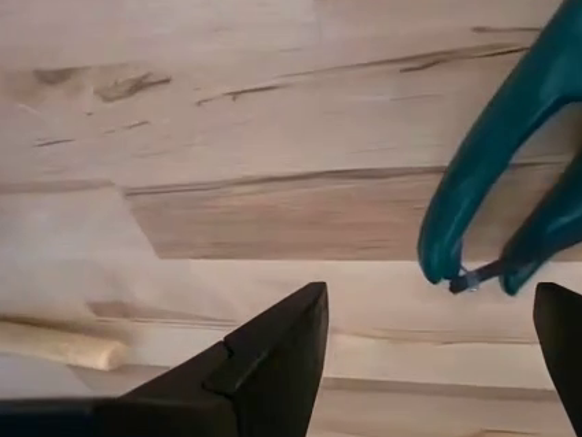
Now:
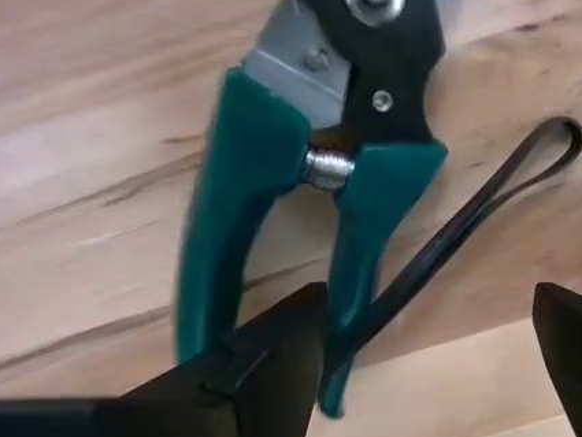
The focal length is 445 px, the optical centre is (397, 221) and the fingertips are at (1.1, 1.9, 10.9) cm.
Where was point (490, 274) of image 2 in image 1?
out of view
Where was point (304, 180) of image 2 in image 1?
out of view
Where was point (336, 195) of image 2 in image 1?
out of view
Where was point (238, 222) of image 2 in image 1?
[544, 115]
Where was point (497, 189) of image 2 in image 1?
out of view
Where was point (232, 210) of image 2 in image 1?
[545, 104]
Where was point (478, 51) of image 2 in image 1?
out of view
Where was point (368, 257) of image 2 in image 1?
out of view
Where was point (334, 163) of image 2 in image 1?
out of view
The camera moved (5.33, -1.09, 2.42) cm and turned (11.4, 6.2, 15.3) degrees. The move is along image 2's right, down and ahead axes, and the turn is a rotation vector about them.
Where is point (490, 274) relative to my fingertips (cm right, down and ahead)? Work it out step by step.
Same point in image 1: out of view, so can't triangulate
Estimated depth ≈ 13.2 cm
Right of the camera = (x − centre x) × depth ÷ focal length = (490 − 397) × 13.2 ÷ 445 = 2.8 cm
Down from the camera = (y − centre y) × depth ÷ focal length = (274 − 221) × 13.2 ÷ 445 = 1.6 cm
From the fingertips = (right, down, depth) − fingertips = (2.8, 1.6, 13.2) − (1.1, 1.9, 10.9) = (1.7, -0.3, 2.3) cm
Between the fingers? no
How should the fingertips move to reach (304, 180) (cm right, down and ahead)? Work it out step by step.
Same point in image 1: out of view, so can't triangulate
Estimated depth ≈ 9.3 cm
Right of the camera = (x − centre x) × depth ÷ focal length = (304 − 397) × 9.3 ÷ 445 = -1.9 cm
Down from the camera = (y − centre y) × depth ÷ focal length = (180 − 221) × 9.3 ÷ 445 = -0.9 cm
From the fingertips = (right, down, depth) − fingertips = (-1.9, -0.9, 9.3) − (1.1, 1.9, 10.9) = (-3.0, -2.8, -1.6) cm
Between the fingers? no
